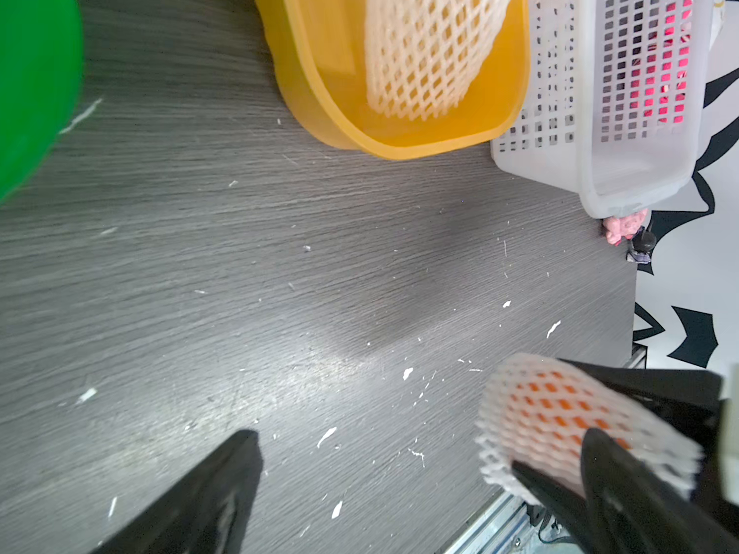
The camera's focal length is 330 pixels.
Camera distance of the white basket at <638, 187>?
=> about 25.2cm
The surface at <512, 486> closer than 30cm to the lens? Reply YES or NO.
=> YES
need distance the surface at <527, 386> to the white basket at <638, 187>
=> about 20.5cm
